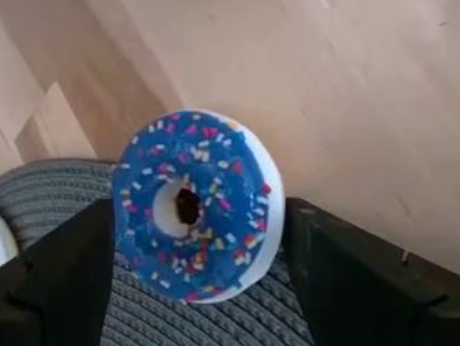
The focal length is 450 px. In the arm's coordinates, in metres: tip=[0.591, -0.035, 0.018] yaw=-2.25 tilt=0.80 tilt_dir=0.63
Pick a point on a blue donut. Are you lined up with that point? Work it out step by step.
Blue donut: pixel (195, 206)
Spot straight below the gripper: (208, 217)
Gap right in the image ≈ -0.001 m
Gap up in the image ≈ 0.003 m
Image right, in the arm's axes = (cos(yaw), sin(yaw)) = (cos(-2.25), sin(-2.25)) = (-0.628, -0.778)
Image up, in the arm's axes = (-sin(yaw), cos(yaw)) = (0.778, -0.628)
Move = gap right × image right + gap up × image up = -0.001 × (-0.628, -0.778) + 0.003 × (0.778, -0.628) = (0.003, -0.001) m
Target = tip + move = (0.591, -0.035) + (0.003, -0.001) = (0.594, -0.036) m
Distance to move = √(0.003² + (-0.001)²) = 0.003 m
Lined up (within 0.02 m)? 0.003 < 0.02, so yes
